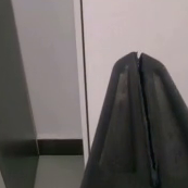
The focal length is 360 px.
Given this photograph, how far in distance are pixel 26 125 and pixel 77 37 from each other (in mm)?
505

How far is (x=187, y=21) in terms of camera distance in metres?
0.530

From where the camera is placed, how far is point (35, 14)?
846 millimetres

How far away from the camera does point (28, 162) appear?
1.025m

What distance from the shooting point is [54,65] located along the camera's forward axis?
94.8 centimetres

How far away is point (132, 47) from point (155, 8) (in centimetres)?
7.6

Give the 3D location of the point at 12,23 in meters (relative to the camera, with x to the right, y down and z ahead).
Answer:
(-0.188, -0.162, 0.834)

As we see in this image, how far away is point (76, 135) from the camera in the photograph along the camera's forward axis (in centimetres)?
113.1

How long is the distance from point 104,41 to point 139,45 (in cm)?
5.4

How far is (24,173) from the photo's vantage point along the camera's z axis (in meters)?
0.980

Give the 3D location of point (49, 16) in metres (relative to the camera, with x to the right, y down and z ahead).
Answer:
(-0.106, -0.181, 0.850)

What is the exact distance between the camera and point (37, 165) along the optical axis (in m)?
1.150

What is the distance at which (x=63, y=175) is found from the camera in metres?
1.119

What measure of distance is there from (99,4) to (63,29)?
0.368 m

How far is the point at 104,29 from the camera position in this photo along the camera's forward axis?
1.782 ft

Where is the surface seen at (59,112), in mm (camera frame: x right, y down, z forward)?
(-103, 54, 1070)
